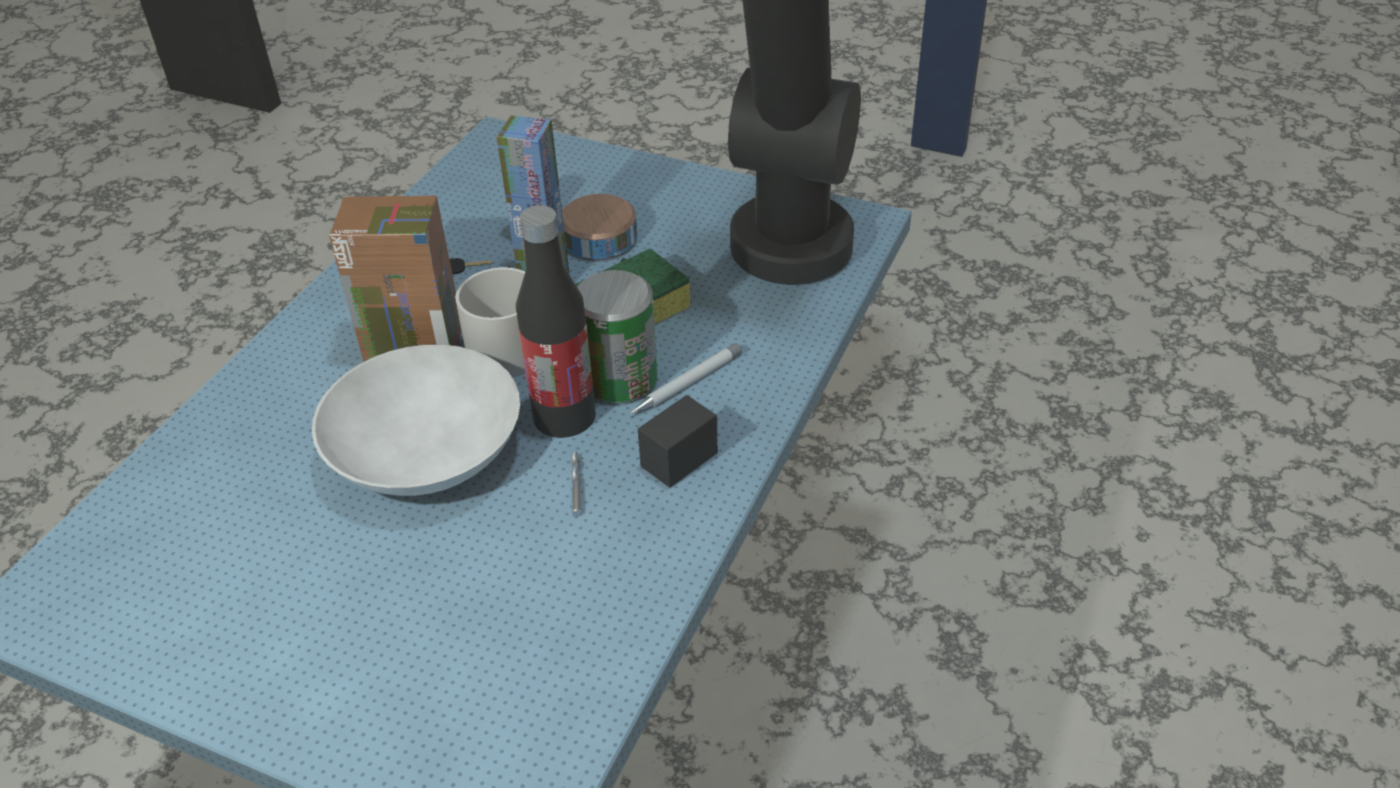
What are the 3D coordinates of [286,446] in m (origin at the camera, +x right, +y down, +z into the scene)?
(-0.388, 0.049, 1.192)

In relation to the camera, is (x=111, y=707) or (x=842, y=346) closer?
(x=111, y=707)

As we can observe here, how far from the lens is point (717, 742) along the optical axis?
1676 millimetres

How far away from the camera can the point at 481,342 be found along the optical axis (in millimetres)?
1226

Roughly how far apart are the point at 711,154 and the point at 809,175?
1471mm

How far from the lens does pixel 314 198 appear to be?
103.44 inches

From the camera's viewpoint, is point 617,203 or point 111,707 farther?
point 617,203

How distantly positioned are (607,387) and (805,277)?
267mm

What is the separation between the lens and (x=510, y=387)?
1.176m

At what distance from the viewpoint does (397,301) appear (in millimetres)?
1211

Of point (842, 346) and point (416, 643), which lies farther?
point (842, 346)

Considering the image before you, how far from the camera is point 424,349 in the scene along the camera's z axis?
1215 mm

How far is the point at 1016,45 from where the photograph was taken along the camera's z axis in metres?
3.032

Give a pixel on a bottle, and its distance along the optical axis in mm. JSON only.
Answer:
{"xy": [553, 332], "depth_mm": 1104}

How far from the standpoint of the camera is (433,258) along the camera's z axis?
46.71 inches

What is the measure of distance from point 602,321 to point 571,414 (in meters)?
0.093

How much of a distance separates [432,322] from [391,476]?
164 mm

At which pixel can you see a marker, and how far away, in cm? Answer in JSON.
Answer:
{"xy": [689, 377], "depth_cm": 123.2}

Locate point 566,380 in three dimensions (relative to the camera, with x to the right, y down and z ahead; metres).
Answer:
(-0.120, -0.012, 1.144)
